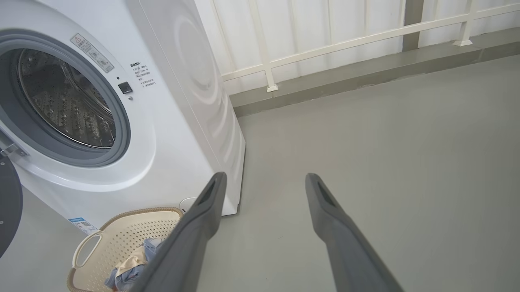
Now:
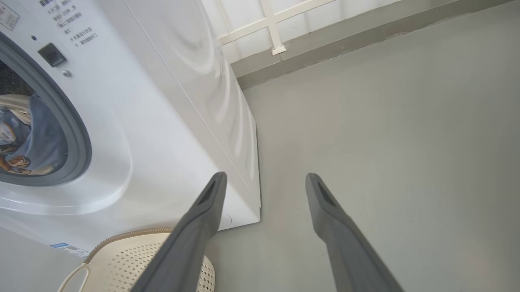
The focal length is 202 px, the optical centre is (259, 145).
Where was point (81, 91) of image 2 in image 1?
[135, 108]
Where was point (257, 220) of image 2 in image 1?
[235, 212]
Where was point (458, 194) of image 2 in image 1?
[376, 204]
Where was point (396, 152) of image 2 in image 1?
[342, 173]
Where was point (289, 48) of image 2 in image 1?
[281, 87]
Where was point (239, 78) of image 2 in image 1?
[235, 107]
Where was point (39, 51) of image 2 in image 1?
[118, 85]
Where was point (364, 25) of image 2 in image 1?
[341, 76]
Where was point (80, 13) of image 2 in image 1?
[149, 72]
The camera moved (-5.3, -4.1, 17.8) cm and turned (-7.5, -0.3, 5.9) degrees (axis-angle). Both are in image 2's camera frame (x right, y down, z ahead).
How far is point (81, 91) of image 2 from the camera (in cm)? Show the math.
Match in image 1: (135, 108)
Lens distortion: too large to triangulate
Depth ~ 24.5 cm
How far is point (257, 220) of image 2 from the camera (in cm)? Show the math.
Match in image 1: (235, 212)
Lens distortion: small
Without the rotation = (235, 212) rotated by (7.5, 0.3, -5.9) degrees = (242, 186)
Parallax in y = 186 - 220 = -34 px
Pixels from centre = 186 - 145 = 41 px
Depth = (focal length * move down - pixels from centre * move ahead) / parallax = (202 * (-4.1) - 41 * 17.8) / (-34) = (-828.2 - 729.8) / (-34) = -1558 / (-34) = 45.8 cm
